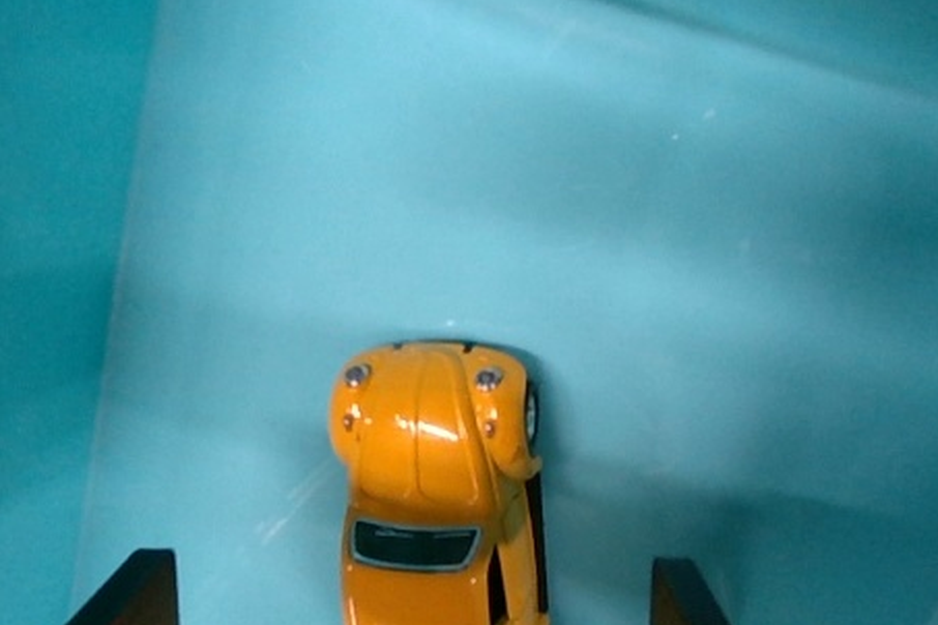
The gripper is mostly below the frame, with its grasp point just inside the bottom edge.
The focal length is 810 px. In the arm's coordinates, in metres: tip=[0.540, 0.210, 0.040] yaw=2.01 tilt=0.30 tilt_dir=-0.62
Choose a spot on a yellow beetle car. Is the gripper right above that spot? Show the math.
Yellow beetle car: pixel (435, 561)
Spot straight below the gripper: (429, 577)
Offset right in the picture ~ 0.001 m
Offset up in the picture ~ 0.003 m
Picture right, in the arm's axes = (cos(yaw), sin(yaw)) = (cos(2.01), sin(2.01)) = (-0.425, 0.905)
Picture up, in the arm's axes = (-sin(yaw), cos(yaw)) = (-0.905, -0.425)
Move = offset right * picture right + offset up * picture up = 0.001 * (-0.425, 0.905) + 0.003 * (-0.905, -0.425) = (-0.003, 0.000) m
Target = tip + move = (0.540, 0.210) + (-0.003, 0.000) = (0.537, 0.210) m
Length of the move = sqrt((-0.003)**2 + 0.000**2) = 0.003 m
Lined up (within 0.02 m)? 0.003 < 0.02, so yes
